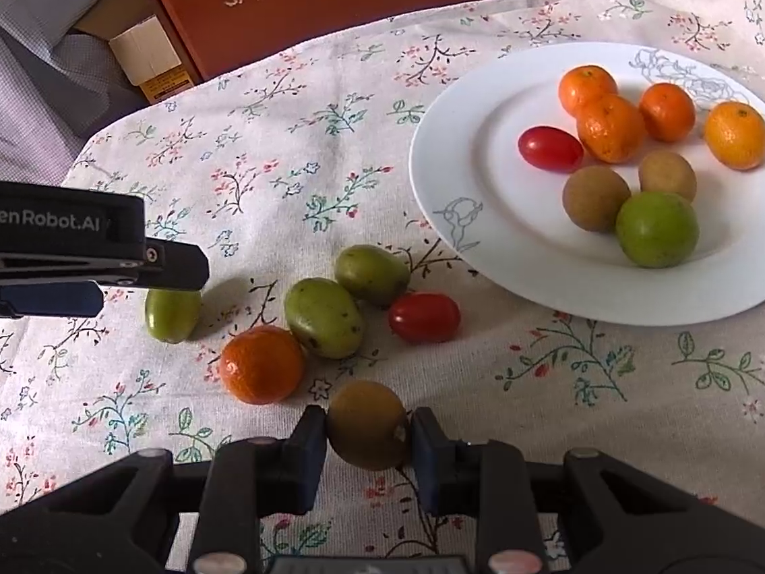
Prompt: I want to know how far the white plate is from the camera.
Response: It's roughly 9.0 inches from the lens.

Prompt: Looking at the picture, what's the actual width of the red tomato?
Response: Looks like 0.7 inches.

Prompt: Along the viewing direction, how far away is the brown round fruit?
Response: Maybe 5.2 inches.

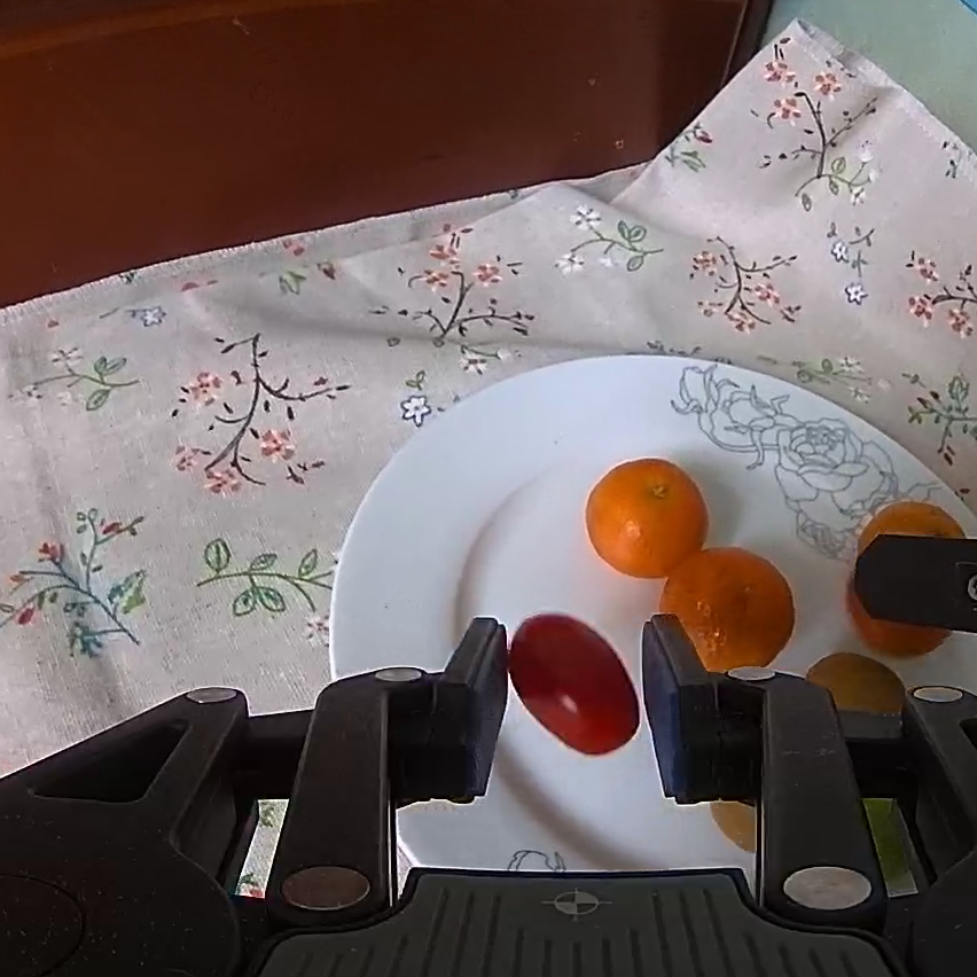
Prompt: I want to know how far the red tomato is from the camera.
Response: It's roughly 5.6 inches from the lens.

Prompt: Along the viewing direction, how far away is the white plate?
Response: Maybe 8.9 inches.

